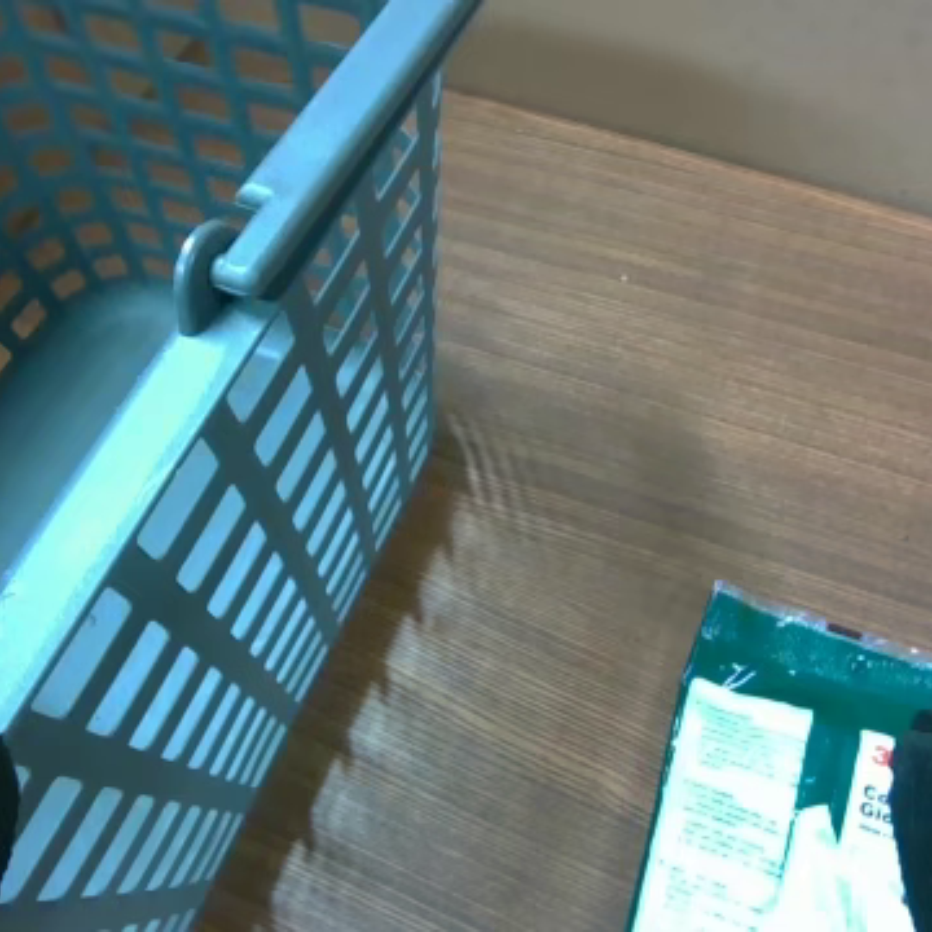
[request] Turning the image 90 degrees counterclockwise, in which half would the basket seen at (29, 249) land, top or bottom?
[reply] bottom
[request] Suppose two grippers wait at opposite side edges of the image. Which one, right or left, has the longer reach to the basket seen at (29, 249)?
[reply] right
